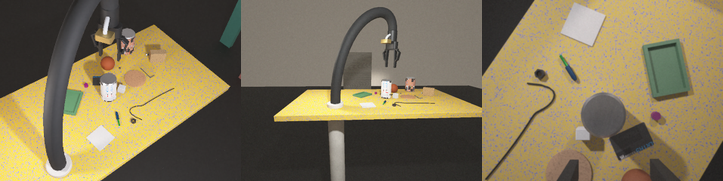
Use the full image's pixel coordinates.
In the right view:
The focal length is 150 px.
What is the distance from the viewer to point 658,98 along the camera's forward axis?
1.118 ft

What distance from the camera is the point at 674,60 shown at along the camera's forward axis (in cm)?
34.2

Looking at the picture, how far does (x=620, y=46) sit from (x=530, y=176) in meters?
0.349

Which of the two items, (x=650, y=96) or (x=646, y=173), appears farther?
(x=650, y=96)

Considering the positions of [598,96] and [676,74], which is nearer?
[598,96]

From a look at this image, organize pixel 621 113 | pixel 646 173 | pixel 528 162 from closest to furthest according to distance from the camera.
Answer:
pixel 621 113
pixel 646 173
pixel 528 162

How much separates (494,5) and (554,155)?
1.489 metres

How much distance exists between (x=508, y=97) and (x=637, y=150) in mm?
310

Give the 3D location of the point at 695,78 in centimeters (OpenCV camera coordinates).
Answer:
(20.8, -2.6, 34.3)

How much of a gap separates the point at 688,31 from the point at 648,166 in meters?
0.315

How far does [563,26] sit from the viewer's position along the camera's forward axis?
352 millimetres

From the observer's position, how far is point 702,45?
1.138ft

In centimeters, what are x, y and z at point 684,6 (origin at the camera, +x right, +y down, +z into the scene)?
(18.9, -19.4, 35.2)

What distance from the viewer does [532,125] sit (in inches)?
13.37

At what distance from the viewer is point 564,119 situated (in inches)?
13.37

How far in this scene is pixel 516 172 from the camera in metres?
0.334

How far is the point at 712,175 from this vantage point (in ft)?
3.872
